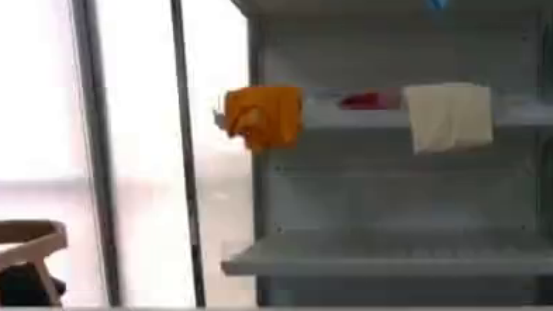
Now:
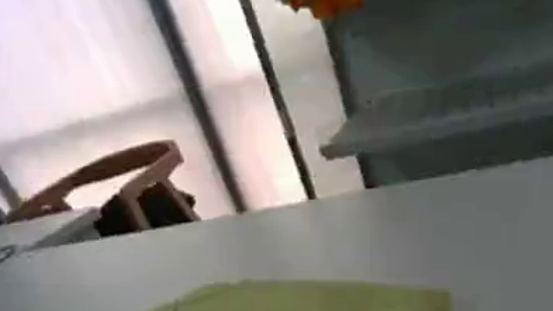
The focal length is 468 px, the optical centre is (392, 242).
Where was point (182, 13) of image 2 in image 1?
[117, 110]
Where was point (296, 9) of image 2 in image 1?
[231, 136]
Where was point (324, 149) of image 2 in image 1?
[225, 265]
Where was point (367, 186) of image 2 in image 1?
[260, 304]
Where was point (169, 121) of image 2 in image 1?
[65, 204]
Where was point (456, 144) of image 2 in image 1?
[353, 285]
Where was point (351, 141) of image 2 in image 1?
[254, 262]
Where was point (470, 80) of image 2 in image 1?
[375, 231]
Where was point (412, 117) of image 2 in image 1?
[317, 252]
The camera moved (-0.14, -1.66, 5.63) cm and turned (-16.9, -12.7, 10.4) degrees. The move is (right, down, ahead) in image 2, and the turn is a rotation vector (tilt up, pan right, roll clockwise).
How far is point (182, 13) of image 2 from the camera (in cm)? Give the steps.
In image 1: (117, 110)
Lens distortion: small
Corrected for the turn = (117, 110) rotated by (16.9, 12.7, -10.4) degrees = (189, 14)
Shift in x = 189 - 182 = 7 px, too small to triangulate
Estimated depth ≈ 168.4 cm
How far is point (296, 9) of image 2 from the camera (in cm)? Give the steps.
In image 1: (231, 136)
Lens distortion: small
Corrected for the turn = (231, 136) rotated by (16.9, 12.7, -10.4) degrees = (300, 12)
Shift in x = 300 - 296 = 4 px, too small to triangulate
Estimated depth ≈ 103.2 cm
